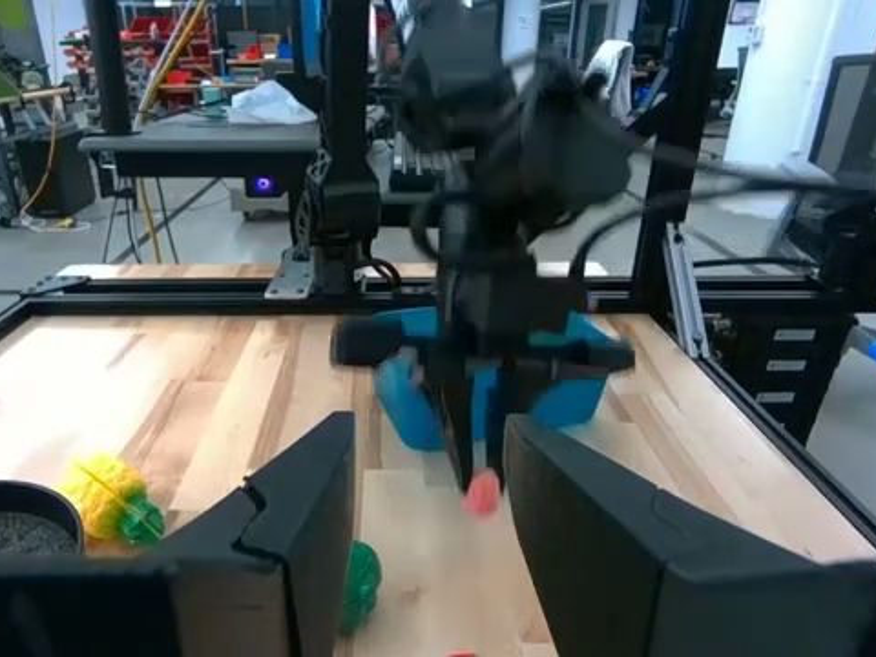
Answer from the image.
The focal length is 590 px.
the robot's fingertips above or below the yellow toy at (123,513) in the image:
above
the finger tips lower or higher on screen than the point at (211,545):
higher
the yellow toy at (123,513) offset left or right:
left 0.19 m
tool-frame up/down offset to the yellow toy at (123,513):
down 0.21 m
